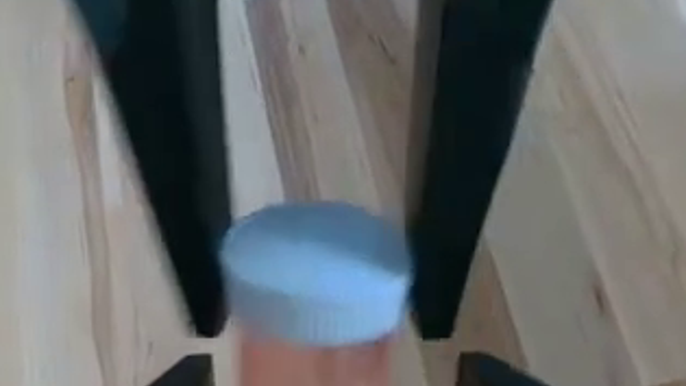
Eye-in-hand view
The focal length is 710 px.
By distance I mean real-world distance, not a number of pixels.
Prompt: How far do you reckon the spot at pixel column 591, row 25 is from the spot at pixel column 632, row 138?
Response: 6.9 cm

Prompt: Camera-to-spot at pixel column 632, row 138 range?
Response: 35.8 cm

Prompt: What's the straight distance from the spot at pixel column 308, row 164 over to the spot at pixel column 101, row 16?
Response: 26.0 cm

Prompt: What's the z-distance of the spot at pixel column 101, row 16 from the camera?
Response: 9.0 cm

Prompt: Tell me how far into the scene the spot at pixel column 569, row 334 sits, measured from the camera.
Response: 31.3 cm

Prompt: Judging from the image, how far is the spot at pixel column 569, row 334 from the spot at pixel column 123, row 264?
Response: 20.5 cm

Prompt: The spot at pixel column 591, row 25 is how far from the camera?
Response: 38.9 cm

